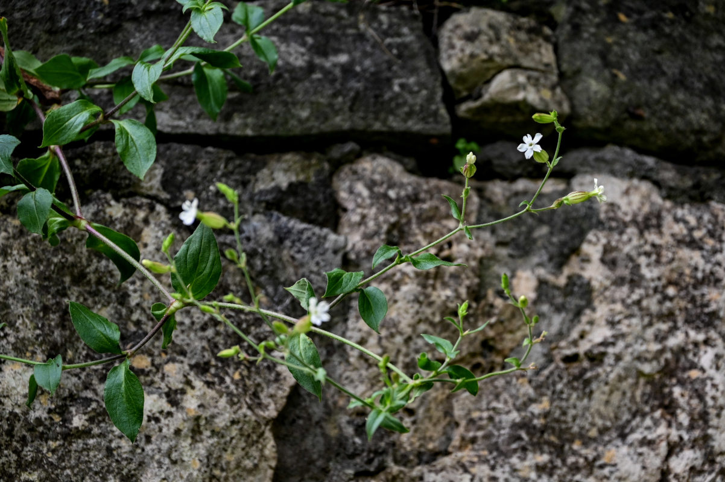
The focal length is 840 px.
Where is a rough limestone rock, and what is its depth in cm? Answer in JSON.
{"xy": [500, 68], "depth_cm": 84.4}
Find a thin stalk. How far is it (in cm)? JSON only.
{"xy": [61, 162], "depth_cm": 66.5}
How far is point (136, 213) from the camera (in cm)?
73.1
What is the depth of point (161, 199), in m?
0.741
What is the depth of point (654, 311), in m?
0.789
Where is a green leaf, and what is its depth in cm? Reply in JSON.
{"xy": [124, 399], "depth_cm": 59.4}
